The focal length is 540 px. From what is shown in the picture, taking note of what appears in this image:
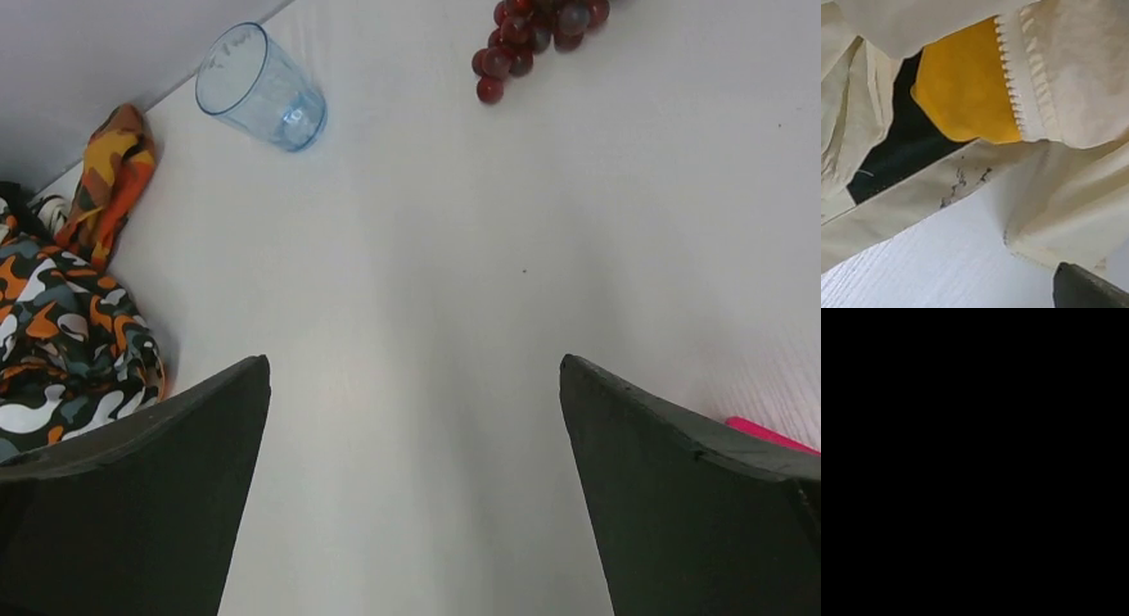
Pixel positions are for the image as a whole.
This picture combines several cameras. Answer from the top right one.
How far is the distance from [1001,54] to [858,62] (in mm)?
64

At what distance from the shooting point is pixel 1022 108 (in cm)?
21.9

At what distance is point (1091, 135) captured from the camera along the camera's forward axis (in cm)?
22.3

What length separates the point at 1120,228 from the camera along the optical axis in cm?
27.2

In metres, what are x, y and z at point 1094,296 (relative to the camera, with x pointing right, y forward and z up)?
(0.026, 0.120, -0.032)

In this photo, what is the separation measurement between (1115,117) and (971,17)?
0.253ft

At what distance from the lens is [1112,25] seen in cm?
20.8

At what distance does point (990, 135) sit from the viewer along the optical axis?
24.6cm

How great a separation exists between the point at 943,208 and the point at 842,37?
0.115m

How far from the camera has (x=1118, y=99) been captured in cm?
21.6

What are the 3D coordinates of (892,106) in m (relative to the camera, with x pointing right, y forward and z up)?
(-0.041, 0.266, 0.023)

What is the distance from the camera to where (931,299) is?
12.32 inches

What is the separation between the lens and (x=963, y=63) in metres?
0.238

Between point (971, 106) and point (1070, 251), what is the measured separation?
11.5cm

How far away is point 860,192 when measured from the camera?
0.890 ft

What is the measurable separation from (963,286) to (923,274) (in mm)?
30

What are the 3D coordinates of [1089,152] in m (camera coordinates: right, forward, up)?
(0.052, 0.257, 0.000)

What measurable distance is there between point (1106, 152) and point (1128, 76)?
0.148 ft
